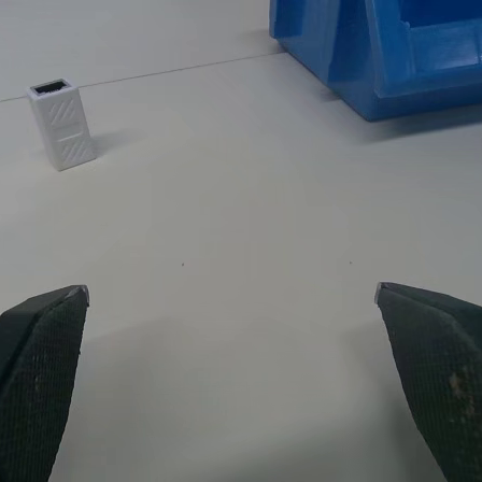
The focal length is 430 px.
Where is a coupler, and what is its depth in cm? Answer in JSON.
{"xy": [58, 125], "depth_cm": 19.2}
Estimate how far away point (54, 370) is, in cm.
7.9
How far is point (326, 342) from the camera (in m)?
0.114
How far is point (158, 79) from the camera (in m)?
0.277
